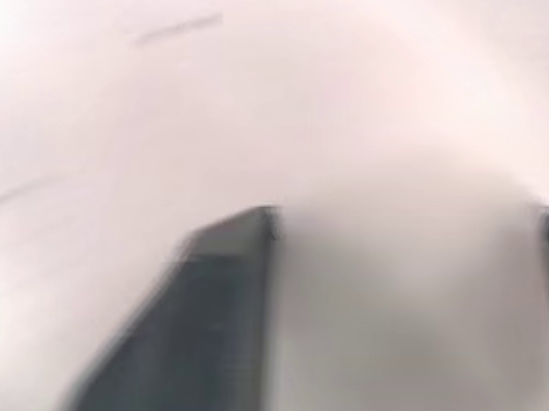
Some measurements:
**Question:** Let me check the distance from the surface at 281,231 to the surface at 418,52. Measure in cm.
**Answer:** 3.1 centimetres

**Question:** how far the surface at 156,147 from the surface at 42,197
Measure in cm.
**Answer:** 1.6 centimetres

**Question:** If you stretched a string from the surface at 345,366 straight to the surface at 410,290, how long would it be? Measure in cm.
**Answer:** 1.3 centimetres

**Question:** please estimate depth for the surface at 42,197
Measure in cm.
**Answer:** 10.8 centimetres

**Question:** How far is the surface at 418,52 from me, looking through this camera? Measure in cm.
**Answer:** 10.7 centimetres

**Question:** Can you tell how far the surface at 285,201 is from the camera? Measure in cm.
**Answer:** 10.4 centimetres

**Question:** Is the surface at 410,290 less than 6 centimetres away from where the picture was taken? Write 1 for yes and 0 for no.
**Answer:** 0

**Question:** Is the separation between the surface at 345,366 and the camera under 4 centimetres? Write 1 for yes and 0 for no.
**Answer:** 0

